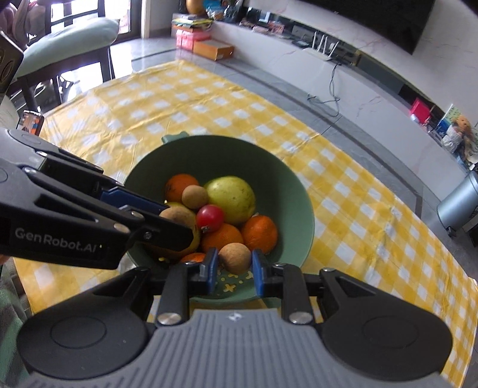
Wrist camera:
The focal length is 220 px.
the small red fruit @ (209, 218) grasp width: 1.1 in.
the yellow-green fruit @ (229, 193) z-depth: 9.8 in.
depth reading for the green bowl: 11.2 in.
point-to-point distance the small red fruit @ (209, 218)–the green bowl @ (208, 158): 3.7 in.
